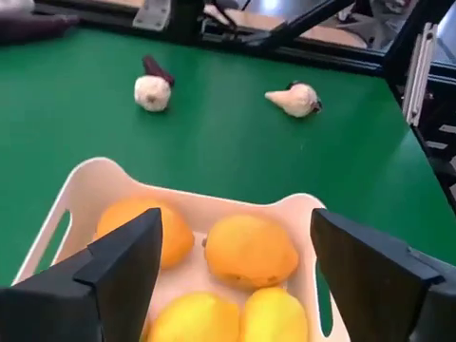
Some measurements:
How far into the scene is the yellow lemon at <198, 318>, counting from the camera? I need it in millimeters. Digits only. 200
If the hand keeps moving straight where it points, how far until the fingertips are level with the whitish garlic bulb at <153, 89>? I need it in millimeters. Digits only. 290
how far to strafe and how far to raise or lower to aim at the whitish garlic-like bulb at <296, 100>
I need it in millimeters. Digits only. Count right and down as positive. (106, -7)
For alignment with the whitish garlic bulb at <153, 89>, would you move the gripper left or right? left
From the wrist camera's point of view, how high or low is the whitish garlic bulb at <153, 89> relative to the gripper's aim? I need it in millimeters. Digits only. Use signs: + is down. -24
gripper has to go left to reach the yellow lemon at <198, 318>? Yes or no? yes
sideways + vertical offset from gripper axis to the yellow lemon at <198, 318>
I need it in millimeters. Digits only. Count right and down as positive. (-18, 101)
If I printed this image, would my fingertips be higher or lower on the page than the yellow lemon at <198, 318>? higher
